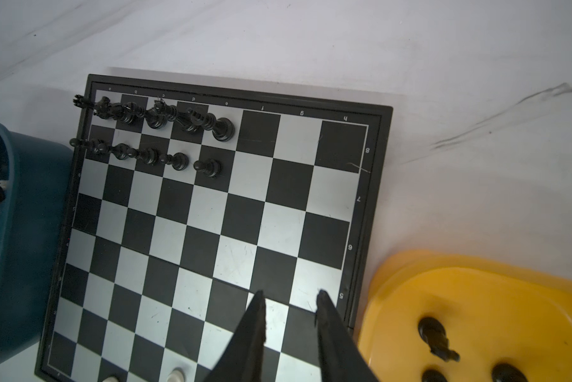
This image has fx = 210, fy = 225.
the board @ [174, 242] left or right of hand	Left
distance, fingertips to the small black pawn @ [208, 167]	12.7 cm
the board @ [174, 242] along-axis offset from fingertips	9.5 cm
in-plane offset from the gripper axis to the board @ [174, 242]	Left: 10.5 cm, then down: 5.1 cm
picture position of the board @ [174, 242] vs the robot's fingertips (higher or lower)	Higher
